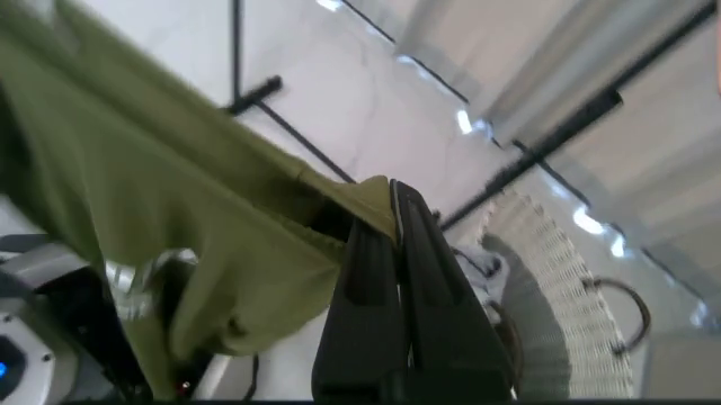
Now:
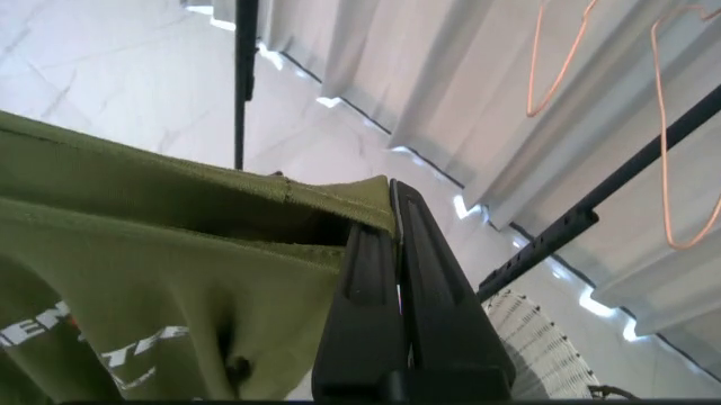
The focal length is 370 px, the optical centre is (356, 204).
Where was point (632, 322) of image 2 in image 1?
[621, 238]
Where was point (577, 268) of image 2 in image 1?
[575, 187]
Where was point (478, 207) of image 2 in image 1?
[482, 123]
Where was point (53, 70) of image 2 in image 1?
out of view
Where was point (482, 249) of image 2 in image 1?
[485, 165]
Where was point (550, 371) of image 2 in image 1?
[545, 268]
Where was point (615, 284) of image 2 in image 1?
[610, 202]
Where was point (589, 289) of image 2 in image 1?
[585, 207]
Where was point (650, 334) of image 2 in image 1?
[636, 250]
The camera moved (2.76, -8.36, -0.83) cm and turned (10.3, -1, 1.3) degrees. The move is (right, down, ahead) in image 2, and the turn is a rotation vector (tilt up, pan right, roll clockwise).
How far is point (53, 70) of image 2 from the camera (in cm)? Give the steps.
Same point in image 1: out of view, so can't triangulate
Depth ~ 139.2 cm
